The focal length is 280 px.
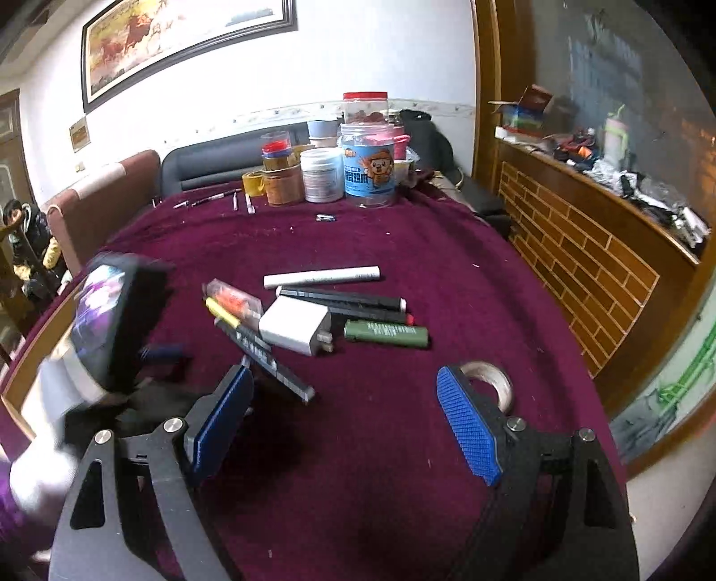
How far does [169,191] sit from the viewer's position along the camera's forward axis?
141.1cm

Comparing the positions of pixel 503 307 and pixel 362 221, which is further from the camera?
pixel 362 221

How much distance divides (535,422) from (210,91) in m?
2.08

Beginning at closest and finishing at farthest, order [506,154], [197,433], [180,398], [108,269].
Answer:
[197,433]
[108,269]
[180,398]
[506,154]

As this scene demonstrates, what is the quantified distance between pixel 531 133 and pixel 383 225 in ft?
3.38

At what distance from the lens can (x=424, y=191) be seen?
1.810ft

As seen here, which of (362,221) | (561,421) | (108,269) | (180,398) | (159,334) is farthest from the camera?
(362,221)

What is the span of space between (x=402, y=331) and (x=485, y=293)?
131 millimetres

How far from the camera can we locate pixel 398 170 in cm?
53.0

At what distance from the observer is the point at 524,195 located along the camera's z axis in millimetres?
901

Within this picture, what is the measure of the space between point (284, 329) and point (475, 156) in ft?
5.37

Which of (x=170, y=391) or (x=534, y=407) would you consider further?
(x=534, y=407)

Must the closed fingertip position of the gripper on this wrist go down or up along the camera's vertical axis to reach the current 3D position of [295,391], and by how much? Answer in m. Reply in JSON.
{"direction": "down", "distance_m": 0.043}

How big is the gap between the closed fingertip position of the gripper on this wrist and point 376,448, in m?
0.09

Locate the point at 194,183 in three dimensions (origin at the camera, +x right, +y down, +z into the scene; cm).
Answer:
(-91.1, -66.7, 141.5)

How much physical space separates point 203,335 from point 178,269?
181 mm

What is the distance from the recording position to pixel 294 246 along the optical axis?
0.41 meters

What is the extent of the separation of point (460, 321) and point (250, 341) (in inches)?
8.39

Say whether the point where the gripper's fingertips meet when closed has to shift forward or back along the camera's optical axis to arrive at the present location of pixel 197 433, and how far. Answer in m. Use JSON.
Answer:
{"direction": "back", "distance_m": 0.063}

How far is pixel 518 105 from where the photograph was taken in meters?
0.76

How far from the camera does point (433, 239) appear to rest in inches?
15.73

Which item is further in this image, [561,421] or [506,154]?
[506,154]

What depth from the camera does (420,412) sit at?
19.7 centimetres

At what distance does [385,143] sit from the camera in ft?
1.41

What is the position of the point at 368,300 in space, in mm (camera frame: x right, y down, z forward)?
(25, 8, 286)

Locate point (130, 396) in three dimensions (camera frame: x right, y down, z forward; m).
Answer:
(-0.118, 0.057, 0.111)

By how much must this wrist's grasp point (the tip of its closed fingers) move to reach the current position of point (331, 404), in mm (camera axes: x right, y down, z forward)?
(-10, 53, 80)
